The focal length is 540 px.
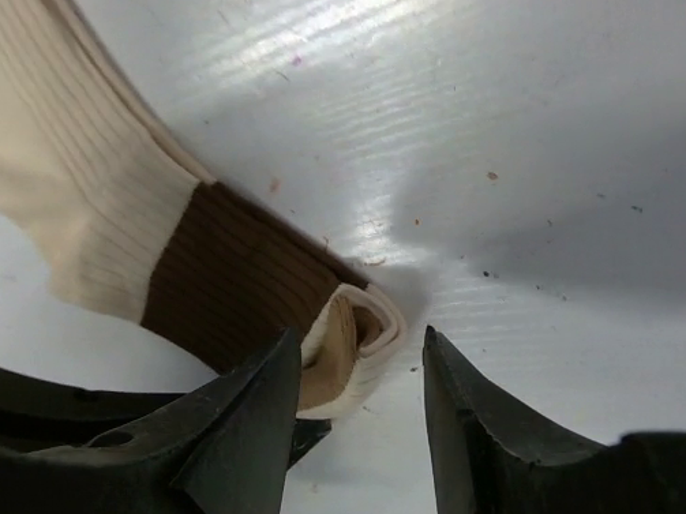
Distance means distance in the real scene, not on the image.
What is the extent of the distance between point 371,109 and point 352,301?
0.06 metres

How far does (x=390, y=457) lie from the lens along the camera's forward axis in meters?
0.22

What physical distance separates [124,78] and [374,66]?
9.1 cm

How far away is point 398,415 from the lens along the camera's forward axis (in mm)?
206

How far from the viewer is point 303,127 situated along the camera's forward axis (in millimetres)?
171

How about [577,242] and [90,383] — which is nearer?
[577,242]

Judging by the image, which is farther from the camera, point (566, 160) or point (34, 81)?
point (34, 81)

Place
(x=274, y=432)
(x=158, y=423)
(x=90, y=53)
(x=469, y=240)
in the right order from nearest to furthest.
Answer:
(x=158, y=423), (x=274, y=432), (x=469, y=240), (x=90, y=53)

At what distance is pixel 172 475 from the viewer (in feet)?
0.20

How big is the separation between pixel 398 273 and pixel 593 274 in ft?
0.20

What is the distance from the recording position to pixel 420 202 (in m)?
0.17

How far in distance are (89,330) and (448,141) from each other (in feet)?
0.65

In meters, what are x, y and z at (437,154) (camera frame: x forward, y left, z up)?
(0.157, -0.028, 0.030)

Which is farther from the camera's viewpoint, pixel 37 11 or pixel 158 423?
pixel 37 11

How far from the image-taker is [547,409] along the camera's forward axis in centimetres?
17.8

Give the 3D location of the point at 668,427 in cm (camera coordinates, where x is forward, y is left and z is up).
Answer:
(16.2, -10.5, -5.5)

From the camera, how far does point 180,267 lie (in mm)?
211

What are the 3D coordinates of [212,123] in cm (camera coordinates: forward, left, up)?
(18.4, 4.3, 4.4)

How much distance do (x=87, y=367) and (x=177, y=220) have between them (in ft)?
0.39

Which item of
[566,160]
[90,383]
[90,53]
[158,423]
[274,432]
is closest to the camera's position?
[158,423]

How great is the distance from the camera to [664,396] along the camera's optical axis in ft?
0.52

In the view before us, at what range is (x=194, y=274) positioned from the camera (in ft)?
0.69

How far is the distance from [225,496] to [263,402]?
26 millimetres
